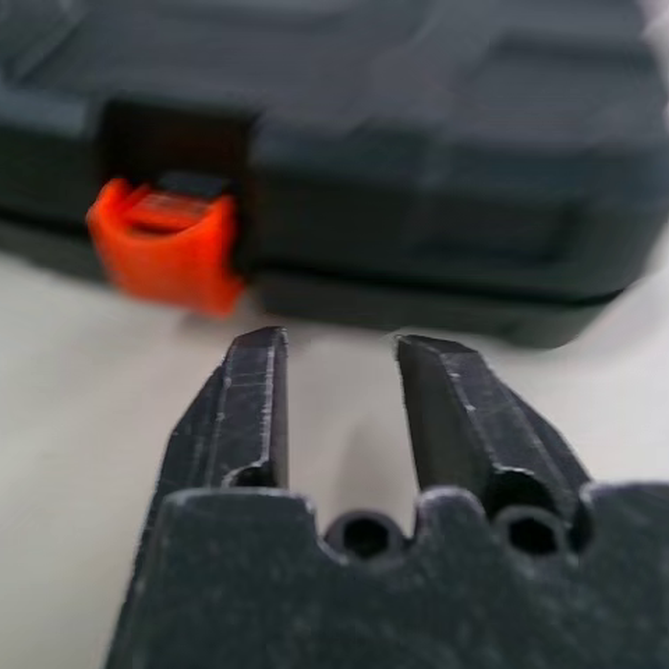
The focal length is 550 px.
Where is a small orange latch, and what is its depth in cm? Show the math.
Location: (163, 243)
Edge pixels: (92, 236), (228, 256)
Span in the image = √((228 - 92)² + (256 - 236)²) = 137 px
True span ≈ 3.2 cm
Depth = focal length · true span / span in the image = 550 · 3.2 / 137 = 12.8 cm
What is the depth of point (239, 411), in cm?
7.2
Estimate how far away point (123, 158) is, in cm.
12.9
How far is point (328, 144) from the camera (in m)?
0.112
